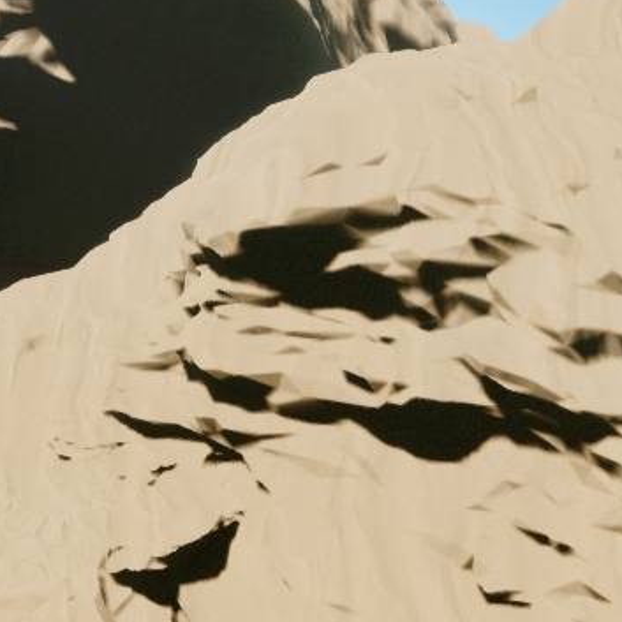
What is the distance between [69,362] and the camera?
77.6ft

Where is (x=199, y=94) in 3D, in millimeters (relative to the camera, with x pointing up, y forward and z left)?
(20476, 54556, 10049)

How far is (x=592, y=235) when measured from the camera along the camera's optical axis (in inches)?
557

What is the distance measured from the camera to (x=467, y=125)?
15.5 m

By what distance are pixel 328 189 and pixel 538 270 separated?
6.18 meters

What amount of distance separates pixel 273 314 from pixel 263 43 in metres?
46.3

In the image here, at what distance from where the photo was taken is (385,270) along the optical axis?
52.1 feet

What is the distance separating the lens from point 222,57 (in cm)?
5561

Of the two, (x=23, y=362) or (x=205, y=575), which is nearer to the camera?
(x=205, y=575)

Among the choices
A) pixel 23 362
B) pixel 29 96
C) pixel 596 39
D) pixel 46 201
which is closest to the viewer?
pixel 596 39

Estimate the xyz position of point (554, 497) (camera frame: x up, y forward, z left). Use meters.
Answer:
(-4.90, 14.17, -6.43)

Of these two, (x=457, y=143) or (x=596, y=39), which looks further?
(x=596, y=39)

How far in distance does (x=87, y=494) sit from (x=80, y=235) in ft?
135

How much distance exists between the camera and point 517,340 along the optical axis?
1396 cm

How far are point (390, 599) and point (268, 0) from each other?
2126 inches

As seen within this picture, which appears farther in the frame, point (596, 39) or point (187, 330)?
point (596, 39)

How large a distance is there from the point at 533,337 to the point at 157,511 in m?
12.3

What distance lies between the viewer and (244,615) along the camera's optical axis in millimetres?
15599

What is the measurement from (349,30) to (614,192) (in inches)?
2617

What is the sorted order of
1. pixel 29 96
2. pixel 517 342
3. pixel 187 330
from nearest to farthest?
pixel 517 342
pixel 187 330
pixel 29 96

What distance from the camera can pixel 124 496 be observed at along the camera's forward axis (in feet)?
63.1

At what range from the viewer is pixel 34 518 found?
1725 centimetres

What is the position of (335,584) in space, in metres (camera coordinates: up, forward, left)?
(-7.18, 15.07, -0.74)
